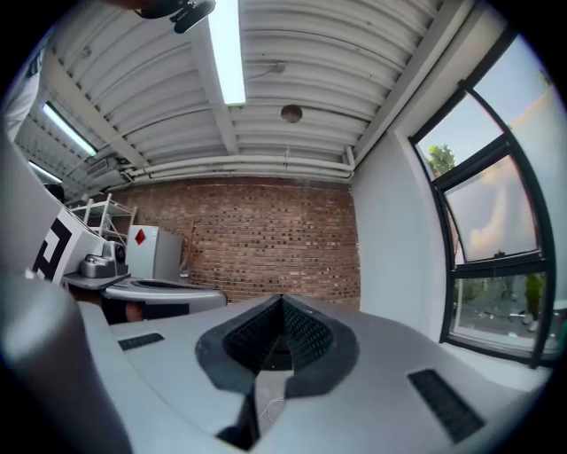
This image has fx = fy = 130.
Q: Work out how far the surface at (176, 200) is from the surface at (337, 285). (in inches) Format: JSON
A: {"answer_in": 108.4}
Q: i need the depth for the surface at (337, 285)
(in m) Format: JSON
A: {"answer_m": 1.676}
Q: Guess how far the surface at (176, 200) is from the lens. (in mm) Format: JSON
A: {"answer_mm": 1804}
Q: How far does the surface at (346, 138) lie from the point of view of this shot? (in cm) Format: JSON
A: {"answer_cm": 156.6}
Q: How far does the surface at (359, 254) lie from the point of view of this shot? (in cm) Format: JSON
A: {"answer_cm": 179.9}
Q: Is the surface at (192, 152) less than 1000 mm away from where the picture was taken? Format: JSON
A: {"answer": false}
